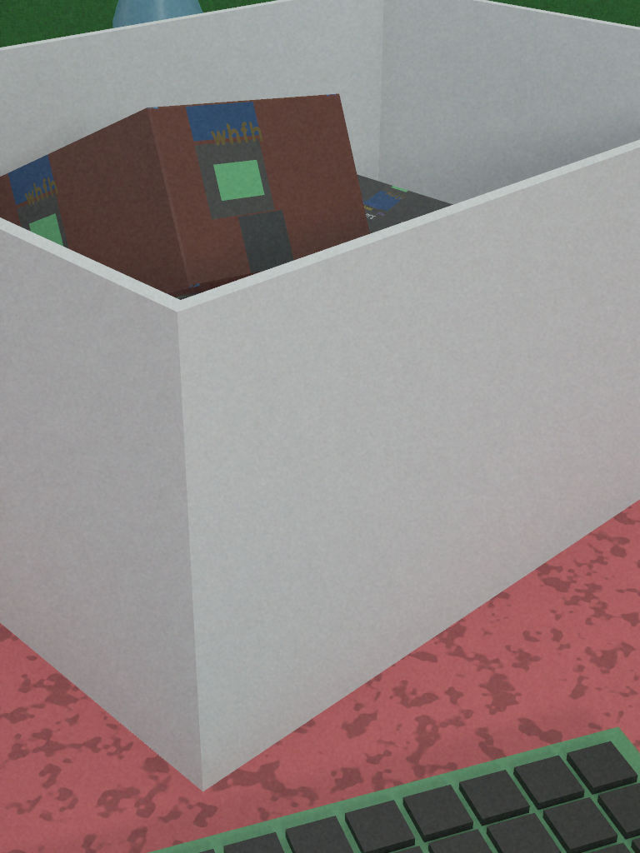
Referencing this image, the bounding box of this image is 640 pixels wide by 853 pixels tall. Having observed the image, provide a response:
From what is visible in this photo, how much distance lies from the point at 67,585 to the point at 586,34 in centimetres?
41.9

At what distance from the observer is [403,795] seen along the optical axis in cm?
38.4

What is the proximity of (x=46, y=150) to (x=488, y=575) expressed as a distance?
1.026 feet

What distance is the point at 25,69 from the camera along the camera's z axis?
59.7 centimetres

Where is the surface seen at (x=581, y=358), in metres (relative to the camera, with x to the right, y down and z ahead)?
(0.101, -0.026, 0.478)

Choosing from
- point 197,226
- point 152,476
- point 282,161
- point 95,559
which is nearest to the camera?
point 152,476

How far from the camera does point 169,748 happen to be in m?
0.41

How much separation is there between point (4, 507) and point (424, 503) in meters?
0.15

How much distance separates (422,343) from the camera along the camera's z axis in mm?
402

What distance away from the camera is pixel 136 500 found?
0.37 metres

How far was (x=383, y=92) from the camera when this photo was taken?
2.547ft

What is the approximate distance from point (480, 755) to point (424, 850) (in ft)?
0.20

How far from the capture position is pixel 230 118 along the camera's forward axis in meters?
0.47

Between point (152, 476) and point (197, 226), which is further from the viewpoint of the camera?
point (197, 226)

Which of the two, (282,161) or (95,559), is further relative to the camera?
(282,161)

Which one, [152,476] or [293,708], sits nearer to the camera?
[152,476]

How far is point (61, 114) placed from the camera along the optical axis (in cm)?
62.0

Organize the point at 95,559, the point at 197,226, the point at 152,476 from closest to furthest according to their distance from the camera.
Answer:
the point at 152,476, the point at 95,559, the point at 197,226

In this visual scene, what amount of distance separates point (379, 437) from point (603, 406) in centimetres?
14.0

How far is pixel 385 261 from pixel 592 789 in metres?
0.17

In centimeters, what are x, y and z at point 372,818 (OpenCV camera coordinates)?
(1.6, 11.8, 37.2)

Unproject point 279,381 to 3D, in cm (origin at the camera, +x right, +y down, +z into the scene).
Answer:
(-1.2, -1.3, 35.9)

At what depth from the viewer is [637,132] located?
657 mm
